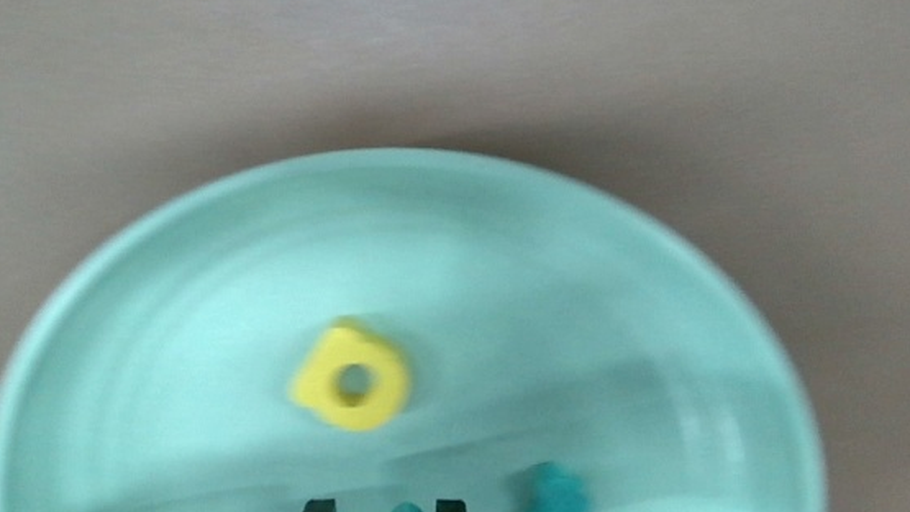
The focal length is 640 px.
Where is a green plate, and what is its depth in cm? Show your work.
Location: (573, 338)
Edge pixels: (2, 381), (814, 428)
Apparent size = sqrt((814 - 2)**2 + (428 - 381)**2) = 813 px
Real size ~ 17.7 cm
Depth = focal length * real size / apparent size = 640 * 17.7 / 813 = 13.9 cm
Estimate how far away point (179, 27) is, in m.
0.14
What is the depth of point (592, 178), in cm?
15.0
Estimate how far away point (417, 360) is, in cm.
15.6
